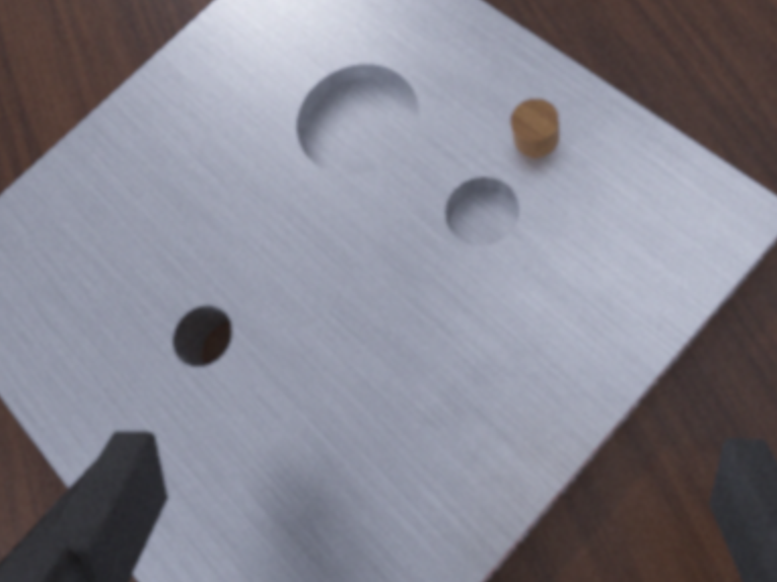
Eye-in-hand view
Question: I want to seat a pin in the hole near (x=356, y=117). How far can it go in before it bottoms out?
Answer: 0.7 cm.

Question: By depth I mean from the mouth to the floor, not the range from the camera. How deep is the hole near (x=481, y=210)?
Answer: 0.8 cm.

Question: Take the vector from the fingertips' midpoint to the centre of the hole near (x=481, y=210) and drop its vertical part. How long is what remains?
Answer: 6.2 cm.

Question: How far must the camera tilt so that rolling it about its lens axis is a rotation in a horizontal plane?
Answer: 22 degrees.

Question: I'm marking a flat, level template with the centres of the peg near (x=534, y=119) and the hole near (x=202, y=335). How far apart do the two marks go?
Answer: 9.6 cm.

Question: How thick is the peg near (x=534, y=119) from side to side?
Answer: 1.2 cm.

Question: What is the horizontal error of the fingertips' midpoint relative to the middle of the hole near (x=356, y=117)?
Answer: 9.5 cm.

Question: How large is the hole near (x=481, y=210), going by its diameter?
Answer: 1.8 cm.

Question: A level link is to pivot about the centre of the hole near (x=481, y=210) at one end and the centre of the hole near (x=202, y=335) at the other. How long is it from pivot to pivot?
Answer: 7.5 cm.

